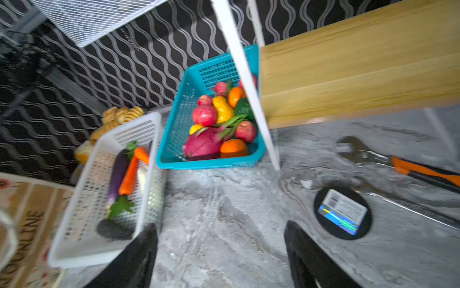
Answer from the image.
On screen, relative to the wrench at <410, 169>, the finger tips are lower.
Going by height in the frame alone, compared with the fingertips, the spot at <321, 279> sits lower.
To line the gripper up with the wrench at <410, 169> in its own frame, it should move 31.9 centimetres right and 7.5 centimetres down.
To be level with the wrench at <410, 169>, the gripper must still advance 15.3 centimetres.
